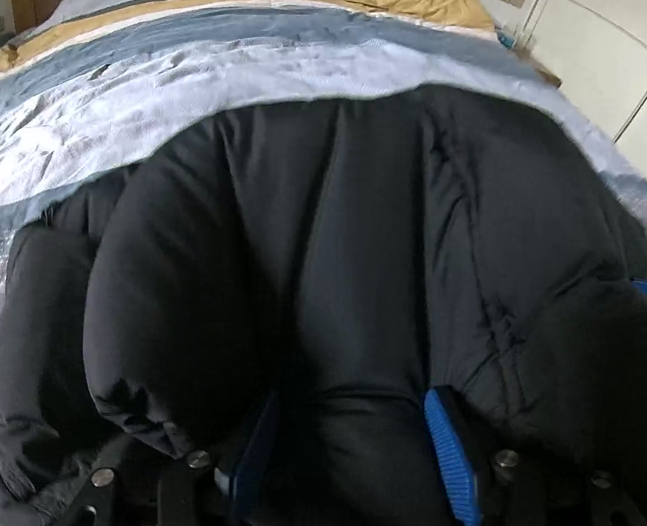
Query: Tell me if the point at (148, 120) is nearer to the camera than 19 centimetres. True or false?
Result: false
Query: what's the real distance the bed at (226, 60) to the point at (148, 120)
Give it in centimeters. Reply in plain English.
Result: 17.1 centimetres or so.
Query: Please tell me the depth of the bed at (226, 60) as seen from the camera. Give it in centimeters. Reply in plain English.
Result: Approximately 41.3 centimetres.
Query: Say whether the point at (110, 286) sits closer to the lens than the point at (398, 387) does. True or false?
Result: true
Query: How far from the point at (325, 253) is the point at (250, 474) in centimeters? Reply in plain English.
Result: Around 7.2 centimetres, point to point.
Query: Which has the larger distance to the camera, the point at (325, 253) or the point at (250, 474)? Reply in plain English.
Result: The more distant is the point at (325, 253).
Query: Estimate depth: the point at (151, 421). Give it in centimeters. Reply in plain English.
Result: Looks like 8.0 centimetres.
